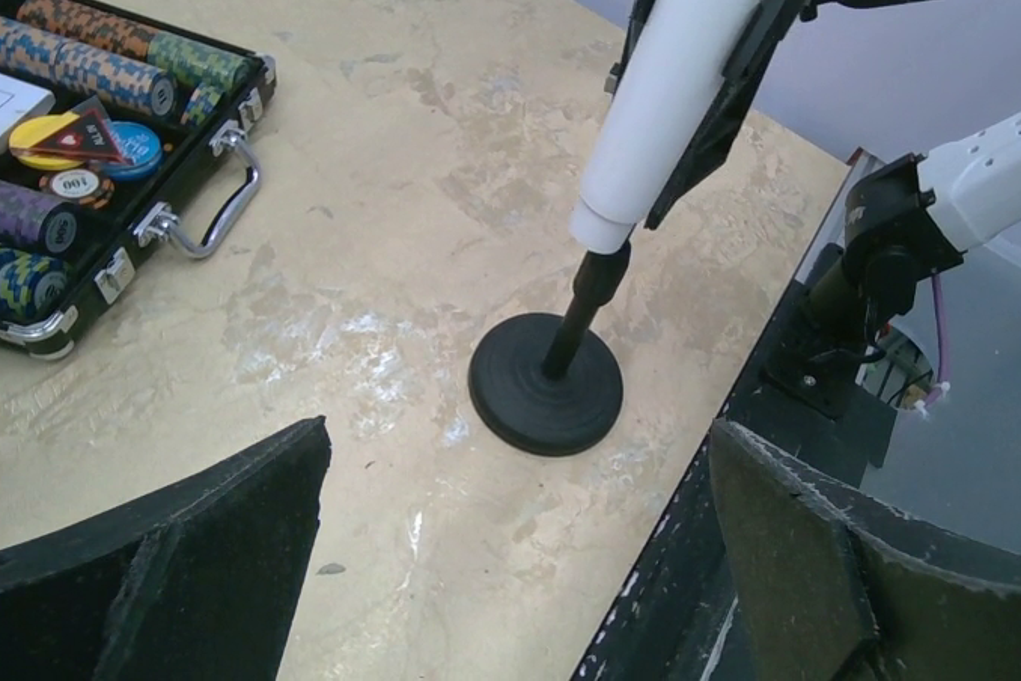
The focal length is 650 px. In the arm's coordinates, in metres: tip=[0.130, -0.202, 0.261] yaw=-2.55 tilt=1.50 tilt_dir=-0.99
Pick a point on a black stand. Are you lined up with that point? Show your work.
Black stand: pixel (545, 378)
Where the gripper would land if lowered straight down: (420, 652)
Gap right in the image ≈ 0.063 m
Gap up in the image ≈ 0.172 m
Image right, in the arm's axes = (cos(yaw), sin(yaw)) = (cos(-2.55), sin(-2.55)) = (-0.830, -0.558)
Image up, in the arm's axes = (-sin(yaw), cos(yaw)) = (0.558, -0.830)
Move = gap right · image right + gap up · image up = 0.063 · (-0.830, -0.558) + 0.172 · (0.558, -0.830) = (0.044, -0.178) m
Goal = tip + move = (0.130, -0.202) + (0.044, -0.178) = (0.174, -0.380) m
Distance to move = √(0.044² + (-0.178)²) = 0.183 m
Lined up (within 0.02 m)? 0.183 ≥ 0.02, so no
